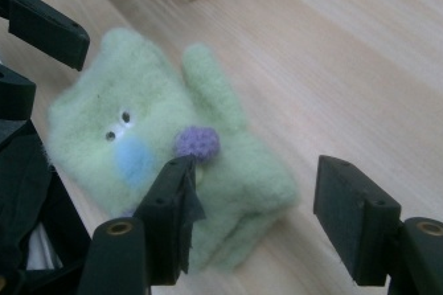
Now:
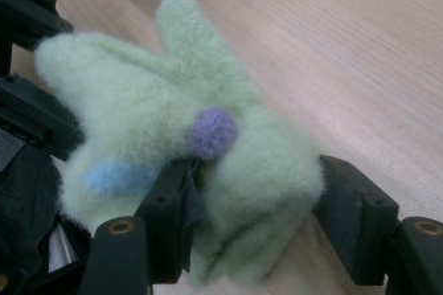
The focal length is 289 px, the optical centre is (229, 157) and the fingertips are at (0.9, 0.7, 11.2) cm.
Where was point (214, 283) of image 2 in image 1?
[197, 273]
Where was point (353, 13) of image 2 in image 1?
[317, 63]
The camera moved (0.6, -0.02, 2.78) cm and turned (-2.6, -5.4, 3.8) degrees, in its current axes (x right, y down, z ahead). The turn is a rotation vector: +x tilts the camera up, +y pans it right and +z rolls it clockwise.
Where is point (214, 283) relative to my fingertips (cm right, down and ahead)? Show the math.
Match in image 1: (197, 273)
Lens distortion: small
With the camera's turn undone = (197, 273) rotated by (2.6, 5.4, -3.8) degrees = (232, 258)
Shift in y = 258 - 283 = -25 px
Pixels from centre = 258 - 157 = 101 px
Depth = (focal length * move down - pixels from centre * move ahead) / shift = (289 * (-0.02) - 101 * 2.78) / (-25) = (-5.78 - 280.78) / (-25) = -286.56 / (-25) = 11.5 cm
Right of the camera = (x - centre x) * depth / focal length = (214 - 229) * 11.5 / 289 = -0.6 cm
Down from the camera = (y - centre y) * depth / focal length = (283 - 157) * 11.5 / 289 = 5.0 cm
Offset = (right, down, depth) - fingertips = (-0.6, 5.0, 11.5) - (0.9, 0.7, 11.2) = (-1.5, 4.3, 0.3) cm
Is that point where the fingertips would close? no
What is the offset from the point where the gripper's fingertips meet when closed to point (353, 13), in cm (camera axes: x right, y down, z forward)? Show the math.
Match in image 1: (317, 63)
Lens distortion: small
With the camera's turn undone = (317, 63) rotated by (2.6, 5.4, -3.8) degrees = (342, 38)
Shift in y = 38 - 13 = 25 px
Pixels from centre = 38 - 157 = -119 px
Depth = (focal length * move down - pixels from centre * move ahead) / shift = (289 * (-0.02) - (-119) * 2.78) / 25 = (-5.78 - (-330.82)) / 25 = 325.04 / 25 = 13.0 cm
Right of the camera = (x - centre x) * depth / focal length = (353 - 229) * 13.0 / 289 = 5.6 cm
Down from the camera = (y - centre y) * depth / focal length = (13 - 157) * 13.0 / 289 = -6.5 cm
Offset = (right, down, depth) - fingertips = (5.6, -6.5, 13.0) - (0.9, 0.7, 11.2) = (4.7, -7.2, 1.8) cm
Is that point where the fingertips would close? no
